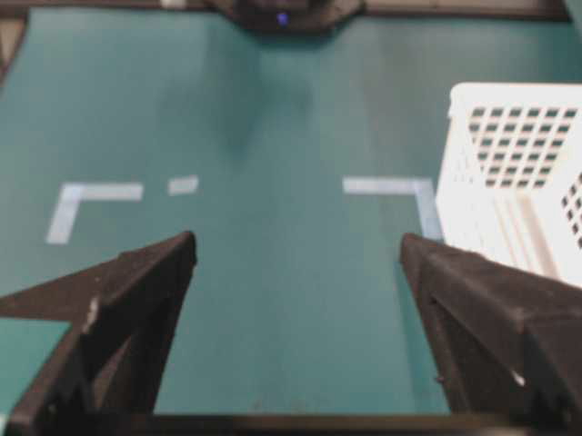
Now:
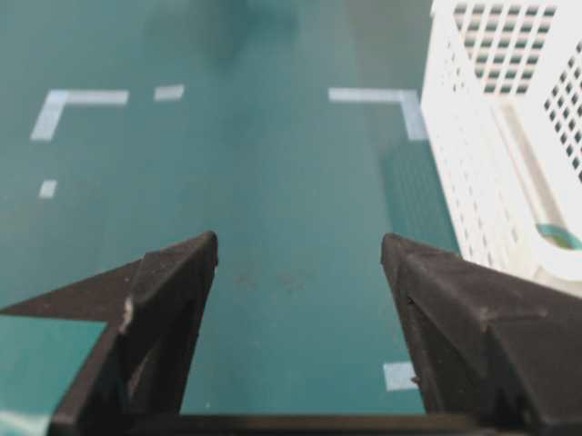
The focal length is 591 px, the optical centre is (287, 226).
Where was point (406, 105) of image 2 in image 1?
[421, 200]
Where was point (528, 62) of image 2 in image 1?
[547, 158]
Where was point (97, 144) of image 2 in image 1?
[112, 247]
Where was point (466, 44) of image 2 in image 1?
[483, 143]
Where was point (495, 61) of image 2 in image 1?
[512, 158]
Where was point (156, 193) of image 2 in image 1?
hidden
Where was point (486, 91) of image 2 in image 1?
[502, 184]
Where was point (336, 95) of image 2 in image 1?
[351, 187]
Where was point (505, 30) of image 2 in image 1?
[524, 130]
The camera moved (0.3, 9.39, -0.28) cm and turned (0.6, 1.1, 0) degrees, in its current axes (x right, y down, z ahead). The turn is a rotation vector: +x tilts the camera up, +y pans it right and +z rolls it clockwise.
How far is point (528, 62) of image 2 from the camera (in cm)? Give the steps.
In image 1: (547, 158)
Lens distortion: small
With the camera's turn undone = (547, 158) rotated by (-0.6, -1.1, 0) degrees = (533, 165)
Parallax in y = 165 − 62 = 103 px
Pixels from centre = 165 − 226 = -61 px
Depth = (focal length × move down − pixels from centre × move ahead) ÷ parallax = (591 × 9.39 − (-61) × (-0.28)) ÷ 103 = (5549.49 − 17.08) ÷ 103 = 5532.41 ÷ 103 = 53.7 cm
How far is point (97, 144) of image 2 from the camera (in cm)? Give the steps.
In image 1: (112, 247)
Lens distortion: small
With the camera's turn undone = (112, 247) rotated by (-0.6, -1.1, 0) degrees = (100, 253)
Parallax in y = 253 − 144 = 109 px
Pixels from centre = 253 − 226 = 27 px
Depth = (focal length × move down − pixels from centre × move ahead) ÷ parallax = (591 × 9.39 − 27 × (-0.28)) ÷ 109 = (5549.49 − (-7.56)) ÷ 109 = 5557.05 ÷ 109 = 51.0 cm
